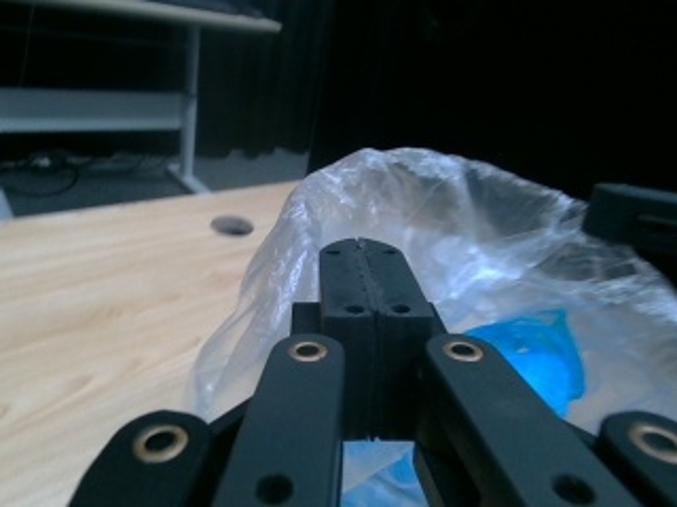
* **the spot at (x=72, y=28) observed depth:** 166 cm.
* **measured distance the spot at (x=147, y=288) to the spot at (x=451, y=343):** 38 cm.
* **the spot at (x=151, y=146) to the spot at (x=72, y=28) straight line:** 60 cm.
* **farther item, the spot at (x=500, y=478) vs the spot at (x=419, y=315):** The spot at (x=419, y=315).
